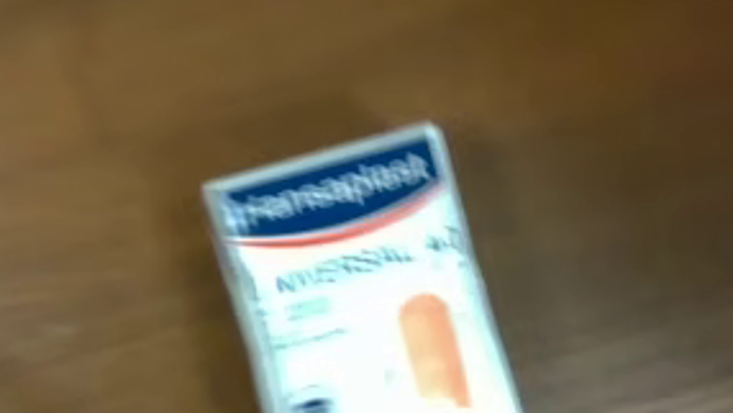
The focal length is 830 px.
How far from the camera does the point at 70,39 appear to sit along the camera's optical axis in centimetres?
30.0

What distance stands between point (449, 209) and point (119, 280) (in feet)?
0.40

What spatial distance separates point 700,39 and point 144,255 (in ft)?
0.76

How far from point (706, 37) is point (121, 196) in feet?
0.77

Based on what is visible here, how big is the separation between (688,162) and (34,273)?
252 mm

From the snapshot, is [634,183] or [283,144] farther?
[634,183]

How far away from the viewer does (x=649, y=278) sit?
340mm

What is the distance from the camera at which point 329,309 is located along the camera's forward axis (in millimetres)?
272

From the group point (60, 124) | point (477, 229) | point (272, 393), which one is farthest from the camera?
point (477, 229)

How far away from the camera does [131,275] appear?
300mm

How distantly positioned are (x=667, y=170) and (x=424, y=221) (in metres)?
0.12

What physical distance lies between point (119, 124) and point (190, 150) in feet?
0.09

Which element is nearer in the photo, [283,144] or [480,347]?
[480,347]

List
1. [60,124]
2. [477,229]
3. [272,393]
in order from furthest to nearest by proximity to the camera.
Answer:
1. [477,229]
2. [60,124]
3. [272,393]

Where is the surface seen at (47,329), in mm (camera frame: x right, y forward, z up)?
(-118, 293, -46)

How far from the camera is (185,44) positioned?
0.31 meters

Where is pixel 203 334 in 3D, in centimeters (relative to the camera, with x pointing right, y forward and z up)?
(-6.1, 30.5, -4.8)

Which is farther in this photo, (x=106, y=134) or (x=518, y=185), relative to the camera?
(x=518, y=185)

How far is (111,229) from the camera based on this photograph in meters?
0.30

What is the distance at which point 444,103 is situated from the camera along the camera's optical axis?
327mm

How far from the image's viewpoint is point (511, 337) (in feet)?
1.08

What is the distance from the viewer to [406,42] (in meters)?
0.33

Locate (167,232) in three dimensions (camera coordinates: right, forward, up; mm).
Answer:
(-74, 304, -10)
